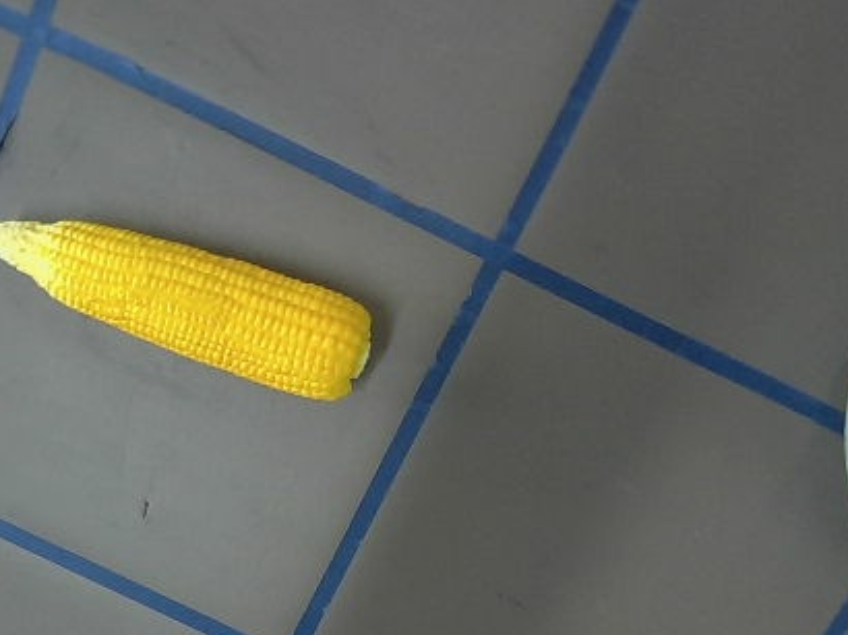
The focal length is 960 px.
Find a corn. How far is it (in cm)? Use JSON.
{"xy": [282, 331], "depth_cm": 42.4}
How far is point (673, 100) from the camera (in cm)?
43.2
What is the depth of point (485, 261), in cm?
45.5
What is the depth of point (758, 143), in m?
0.434
